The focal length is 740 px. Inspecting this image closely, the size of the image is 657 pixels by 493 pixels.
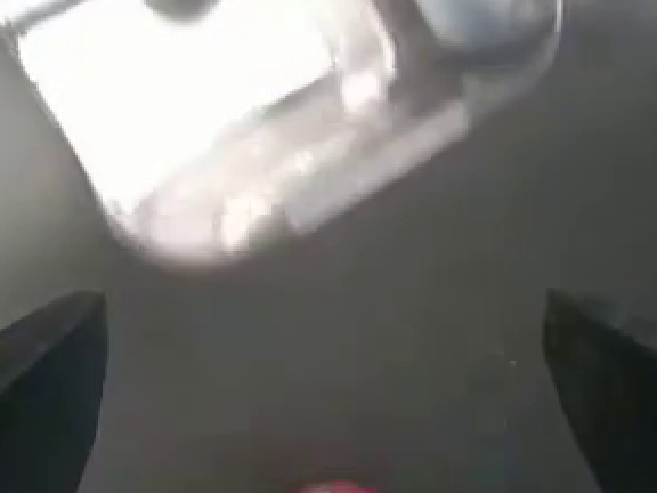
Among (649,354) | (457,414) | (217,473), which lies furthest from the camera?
(457,414)

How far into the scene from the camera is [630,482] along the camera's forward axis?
92 millimetres

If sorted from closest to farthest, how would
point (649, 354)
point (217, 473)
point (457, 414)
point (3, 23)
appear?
1. point (649, 354)
2. point (3, 23)
3. point (217, 473)
4. point (457, 414)

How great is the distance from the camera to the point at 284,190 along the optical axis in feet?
1.098

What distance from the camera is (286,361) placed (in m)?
0.339

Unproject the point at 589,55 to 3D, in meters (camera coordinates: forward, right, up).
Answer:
(0.378, 0.130, 0.096)

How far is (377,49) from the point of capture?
344mm

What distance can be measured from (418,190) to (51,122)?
17.0 cm

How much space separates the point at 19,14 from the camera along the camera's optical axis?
11.66 inches

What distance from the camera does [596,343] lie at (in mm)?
95

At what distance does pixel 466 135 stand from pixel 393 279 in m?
0.078

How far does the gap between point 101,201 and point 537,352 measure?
22.1 cm

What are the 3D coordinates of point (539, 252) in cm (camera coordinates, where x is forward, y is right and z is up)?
(37.4, 10.2, -0.2)

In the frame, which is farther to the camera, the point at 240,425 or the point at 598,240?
the point at 598,240

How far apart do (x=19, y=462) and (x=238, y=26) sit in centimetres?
27.1

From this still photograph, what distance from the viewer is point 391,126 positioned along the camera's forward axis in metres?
0.348

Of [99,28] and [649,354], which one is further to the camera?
[99,28]

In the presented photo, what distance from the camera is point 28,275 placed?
30.3 centimetres

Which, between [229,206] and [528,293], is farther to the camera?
[528,293]

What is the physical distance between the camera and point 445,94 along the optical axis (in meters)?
0.356

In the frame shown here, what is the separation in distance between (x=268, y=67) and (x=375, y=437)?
0.177m

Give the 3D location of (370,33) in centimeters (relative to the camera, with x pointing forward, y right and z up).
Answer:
(34.3, 1.9, 10.0)

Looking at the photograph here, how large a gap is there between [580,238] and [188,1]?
0.223 metres
